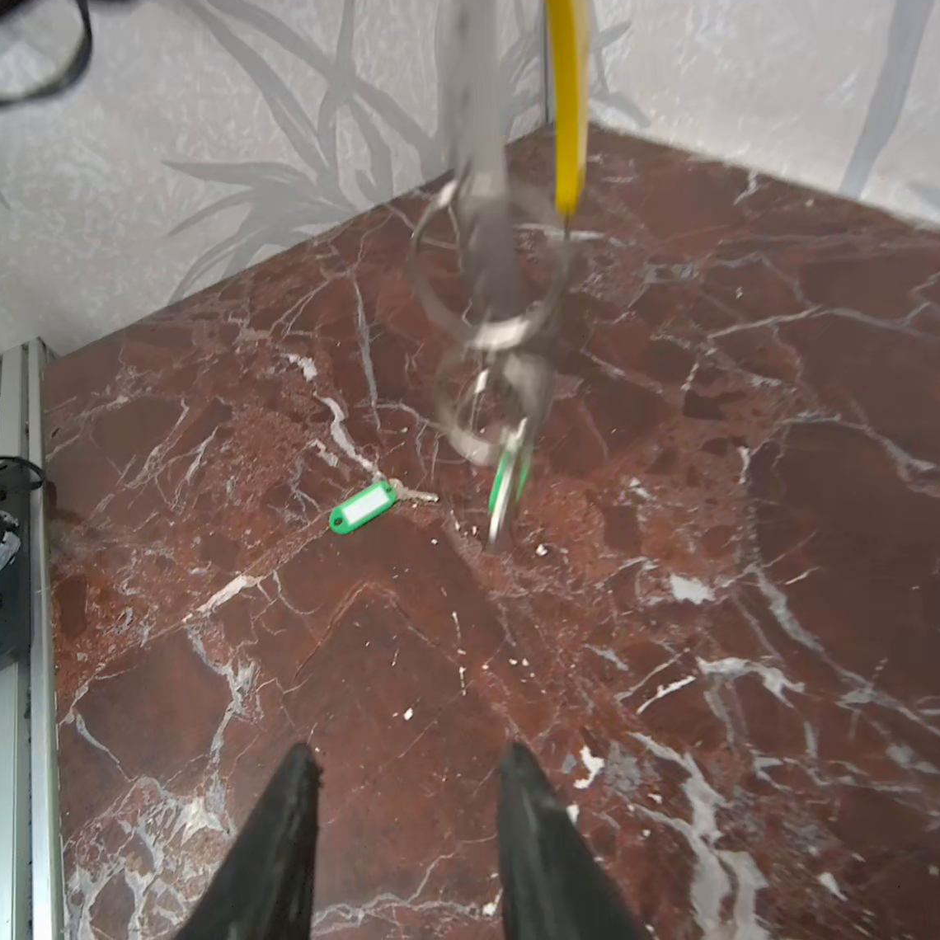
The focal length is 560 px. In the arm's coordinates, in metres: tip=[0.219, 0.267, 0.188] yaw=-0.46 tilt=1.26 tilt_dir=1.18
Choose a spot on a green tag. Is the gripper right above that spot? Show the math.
Green tag: pixel (373, 498)
Spot straight below the gripper: (494, 924)
Offset right in the picture ~ -0.052 m
Offset up in the picture ~ 0.214 m
Picture right, in the arm's axes = (cos(yaw), sin(yaw)) = (cos(-0.46), sin(-0.46)) = (0.896, -0.444)
Picture up, in the arm's axes = (-sin(yaw), cos(yaw)) = (0.444, 0.896)
Move = offset right * picture right + offset up * picture up = -0.052 * (0.896, -0.444) + 0.214 * (0.444, 0.896) = (0.048, 0.215) m
New position = tip + move = (0.219, 0.267) + (0.048, 0.215) = (0.267, 0.482) m
Length of the move = sqrt(0.048**2 + 0.215**2) = 0.220 m
Lined up (within 0.02 m)? 0.220 >= 0.02, so no
